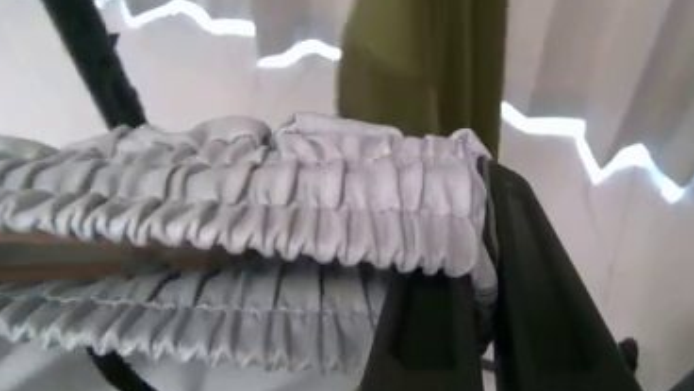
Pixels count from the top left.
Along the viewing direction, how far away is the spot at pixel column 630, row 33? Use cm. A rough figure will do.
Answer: Around 106 cm
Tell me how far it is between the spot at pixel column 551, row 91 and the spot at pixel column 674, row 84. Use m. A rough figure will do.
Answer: Around 0.27 m
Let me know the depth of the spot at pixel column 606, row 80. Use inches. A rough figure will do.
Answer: Around 47 in
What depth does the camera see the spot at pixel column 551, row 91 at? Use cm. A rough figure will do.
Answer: Around 130 cm
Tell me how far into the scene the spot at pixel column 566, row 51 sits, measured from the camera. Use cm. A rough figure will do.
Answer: Around 120 cm
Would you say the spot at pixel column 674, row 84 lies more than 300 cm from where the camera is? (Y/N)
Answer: N
